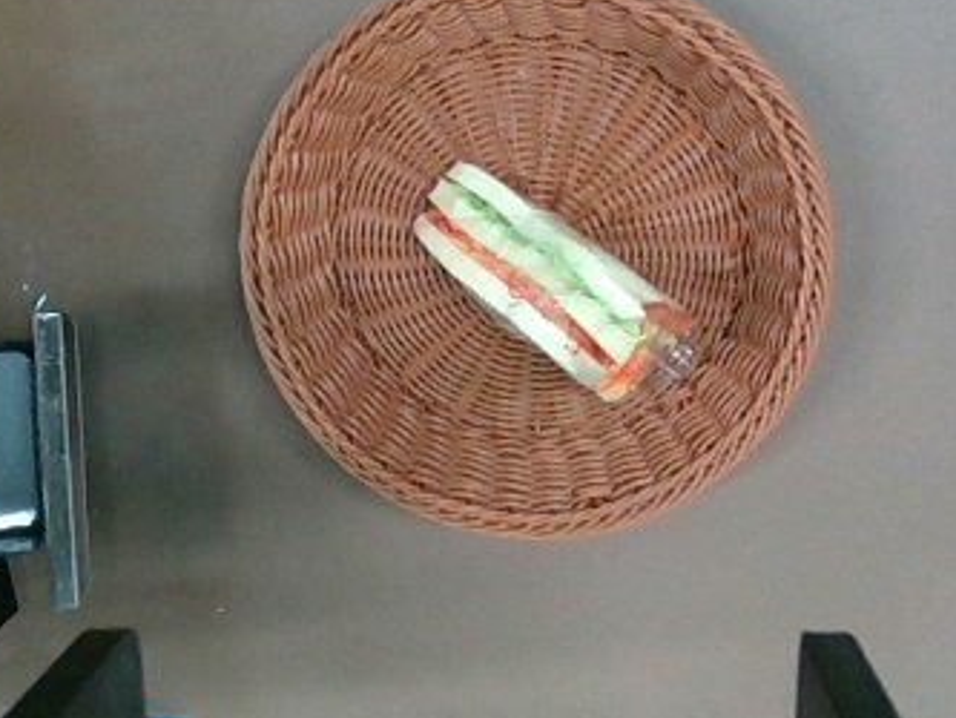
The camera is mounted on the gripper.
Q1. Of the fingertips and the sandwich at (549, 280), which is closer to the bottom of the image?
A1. The fingertips

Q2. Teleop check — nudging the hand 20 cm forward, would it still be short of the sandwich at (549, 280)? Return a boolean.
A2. True

